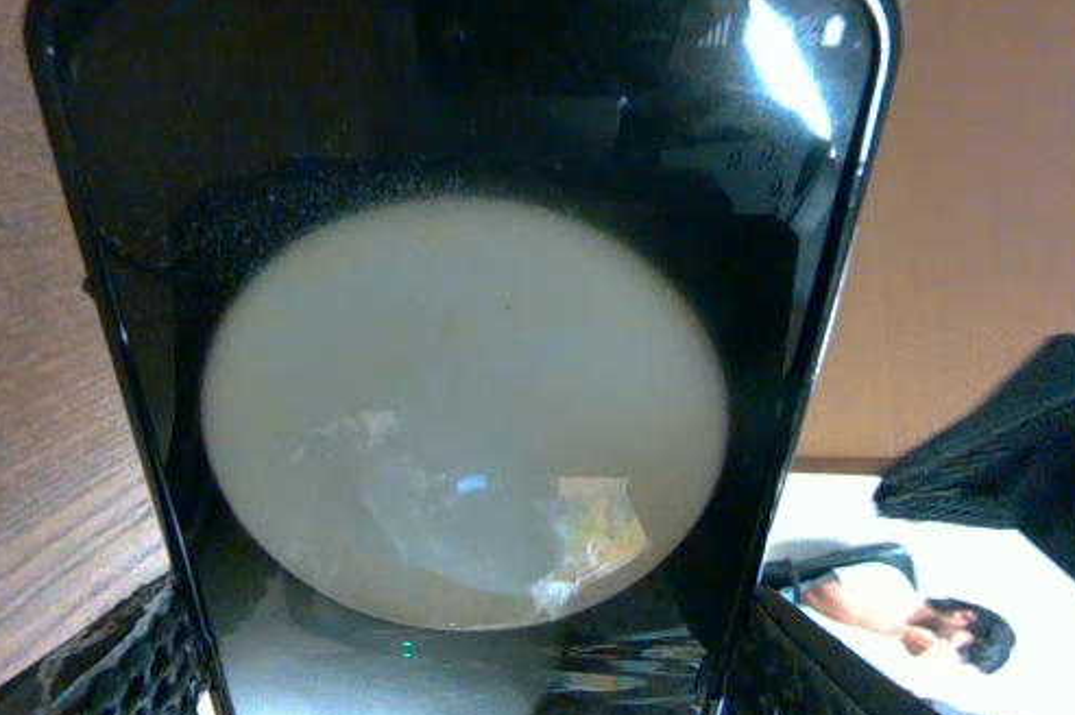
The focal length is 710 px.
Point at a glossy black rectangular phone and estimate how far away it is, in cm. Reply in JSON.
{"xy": [644, 107], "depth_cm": 6.3}
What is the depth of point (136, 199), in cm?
6.8
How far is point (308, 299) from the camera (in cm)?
7.2
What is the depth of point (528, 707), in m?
0.098
